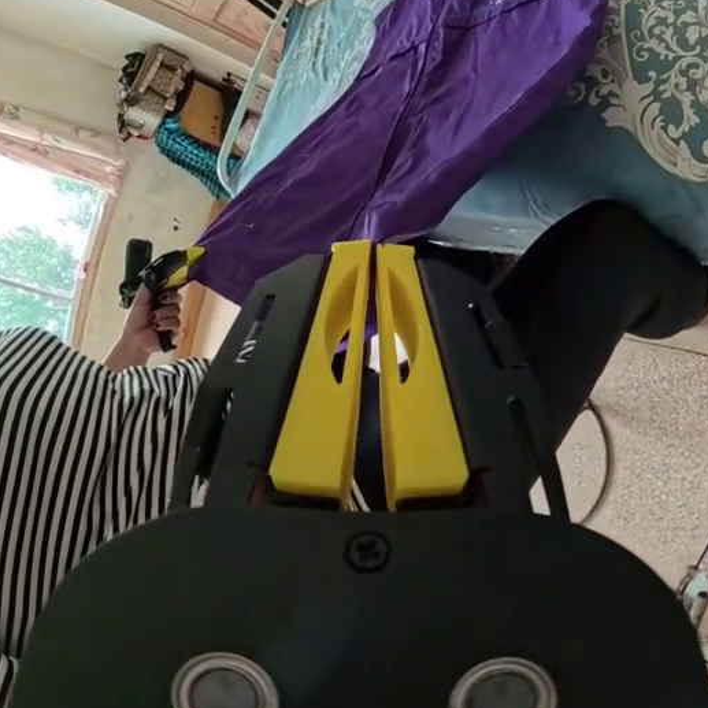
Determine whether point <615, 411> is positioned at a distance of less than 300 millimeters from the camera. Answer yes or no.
no
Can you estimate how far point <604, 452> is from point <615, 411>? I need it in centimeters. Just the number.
8.9
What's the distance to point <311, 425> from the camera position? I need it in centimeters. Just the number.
7.4
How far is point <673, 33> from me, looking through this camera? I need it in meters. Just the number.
0.196
